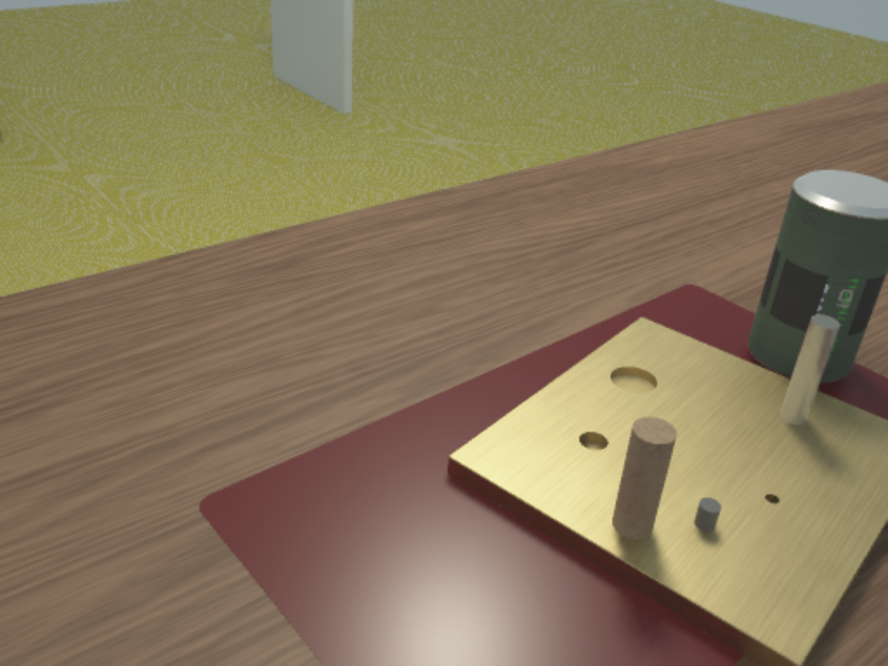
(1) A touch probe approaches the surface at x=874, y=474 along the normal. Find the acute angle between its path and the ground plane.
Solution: About 90 degrees
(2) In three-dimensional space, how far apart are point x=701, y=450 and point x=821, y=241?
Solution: About 146 mm
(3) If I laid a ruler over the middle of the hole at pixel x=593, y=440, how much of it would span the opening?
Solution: About 16 mm
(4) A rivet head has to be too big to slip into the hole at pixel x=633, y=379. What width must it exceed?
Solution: About 28 mm
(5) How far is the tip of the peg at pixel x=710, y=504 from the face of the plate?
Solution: About 13 mm
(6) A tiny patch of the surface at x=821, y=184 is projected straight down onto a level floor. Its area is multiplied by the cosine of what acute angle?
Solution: About 1 degree
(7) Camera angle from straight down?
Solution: About 58 degrees
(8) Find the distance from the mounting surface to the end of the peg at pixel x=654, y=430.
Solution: About 58 mm
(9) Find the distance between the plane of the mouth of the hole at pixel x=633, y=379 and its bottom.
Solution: About 6 mm
